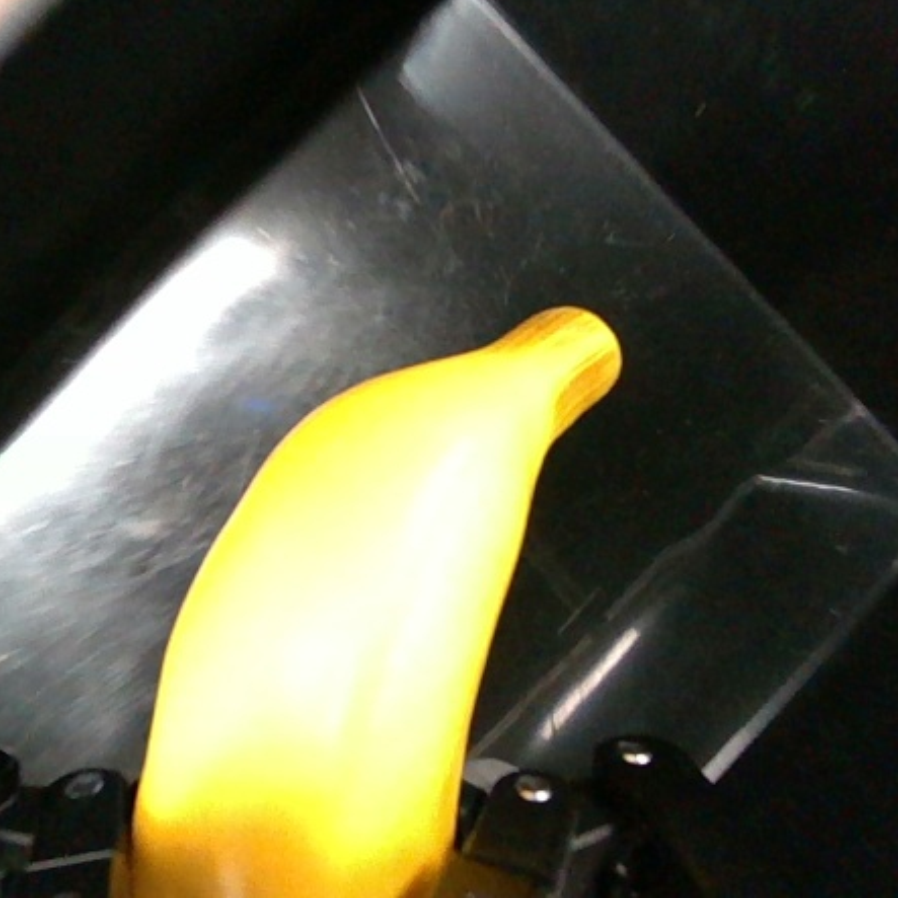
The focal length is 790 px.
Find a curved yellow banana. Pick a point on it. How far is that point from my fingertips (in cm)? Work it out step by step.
Where the fingertips would meet: at (305, 717), depth ≈ 16.4 cm
Curved yellow banana: at (333, 633), depth ≈ 10.4 cm
Forward = object depth - fingertip depth = 10.4 - 16.4 = -6.0 cm
Right of the fingertips ≈ 0.7 cm
Down from the fingertips ≈ -3.4 cm
Total distance = sqrt(forward^2 + right^2 + down^2) = sqrt((-6.0)^2 + 0.7^2 + (-3.4)^2) = 6.9 cm
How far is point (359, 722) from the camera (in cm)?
10.0
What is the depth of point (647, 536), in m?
0.220
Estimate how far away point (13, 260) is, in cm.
15.9
